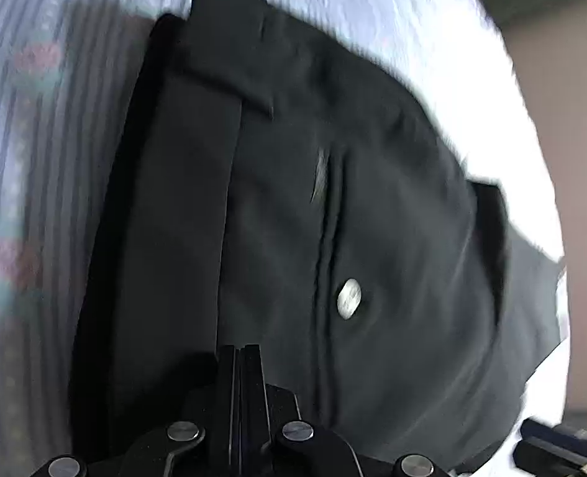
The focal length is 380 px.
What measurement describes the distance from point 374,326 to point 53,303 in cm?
16.1

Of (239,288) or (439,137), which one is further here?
(439,137)

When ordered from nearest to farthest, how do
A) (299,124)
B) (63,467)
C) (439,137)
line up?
1. (63,467)
2. (299,124)
3. (439,137)

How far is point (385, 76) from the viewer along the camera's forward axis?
24.8 cm

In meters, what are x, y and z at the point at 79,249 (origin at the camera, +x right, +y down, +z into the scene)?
(-0.080, 0.004, 0.128)

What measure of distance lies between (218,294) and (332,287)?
2.72 inches

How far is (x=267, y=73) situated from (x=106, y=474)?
0.592ft

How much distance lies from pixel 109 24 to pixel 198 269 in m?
0.13

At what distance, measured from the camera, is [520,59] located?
1.64 meters

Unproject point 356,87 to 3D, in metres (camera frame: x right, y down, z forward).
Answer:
(0.041, -0.094, 0.225)

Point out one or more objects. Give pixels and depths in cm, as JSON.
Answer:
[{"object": "pants", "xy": [337, 212], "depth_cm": 20.0}, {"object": "silver button", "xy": [350, 300], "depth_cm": 19.6}]

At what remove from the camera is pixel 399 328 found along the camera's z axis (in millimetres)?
219

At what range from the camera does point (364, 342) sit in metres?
0.20

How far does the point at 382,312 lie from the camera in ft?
0.69

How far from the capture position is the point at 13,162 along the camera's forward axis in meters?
0.12

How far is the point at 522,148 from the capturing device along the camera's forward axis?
705 millimetres

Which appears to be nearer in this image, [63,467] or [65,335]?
[63,467]

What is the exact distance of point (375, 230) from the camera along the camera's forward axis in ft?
0.71
